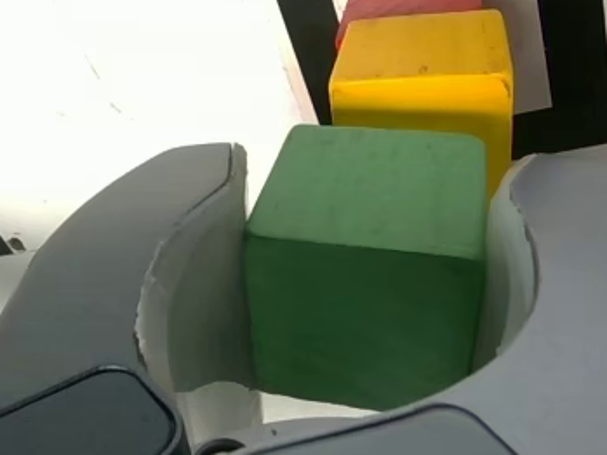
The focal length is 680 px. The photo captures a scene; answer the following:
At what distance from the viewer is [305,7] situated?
227 millimetres

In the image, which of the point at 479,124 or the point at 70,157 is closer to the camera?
the point at 479,124

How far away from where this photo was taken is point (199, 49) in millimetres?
242

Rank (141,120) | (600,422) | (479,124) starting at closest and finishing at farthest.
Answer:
(600,422) < (479,124) < (141,120)

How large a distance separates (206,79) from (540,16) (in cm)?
11.5

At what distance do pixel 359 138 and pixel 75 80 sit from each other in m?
0.165

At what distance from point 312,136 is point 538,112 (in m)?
0.130

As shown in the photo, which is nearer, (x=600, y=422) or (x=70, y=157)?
(x=600, y=422)

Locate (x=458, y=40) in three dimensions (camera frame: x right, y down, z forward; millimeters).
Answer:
(36, -44, 162)

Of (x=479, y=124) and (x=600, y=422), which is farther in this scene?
(x=479, y=124)

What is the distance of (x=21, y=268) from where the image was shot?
12.94 inches

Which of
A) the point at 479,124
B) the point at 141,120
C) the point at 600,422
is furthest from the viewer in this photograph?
the point at 141,120

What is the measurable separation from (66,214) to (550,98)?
0.205 m

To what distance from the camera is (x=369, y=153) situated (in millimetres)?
129

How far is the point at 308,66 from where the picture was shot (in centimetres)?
24.0

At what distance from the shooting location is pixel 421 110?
15.4 centimetres

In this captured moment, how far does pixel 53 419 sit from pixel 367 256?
0.187 feet

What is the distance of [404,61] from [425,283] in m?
0.067

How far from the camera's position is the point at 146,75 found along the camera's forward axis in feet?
0.828

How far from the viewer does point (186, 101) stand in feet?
0.841

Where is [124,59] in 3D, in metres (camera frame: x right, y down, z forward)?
(-0.067, -0.063, 0.250)

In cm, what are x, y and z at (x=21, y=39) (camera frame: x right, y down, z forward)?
(-10.8, -7.3, 25.1)

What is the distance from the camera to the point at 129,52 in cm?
24.7
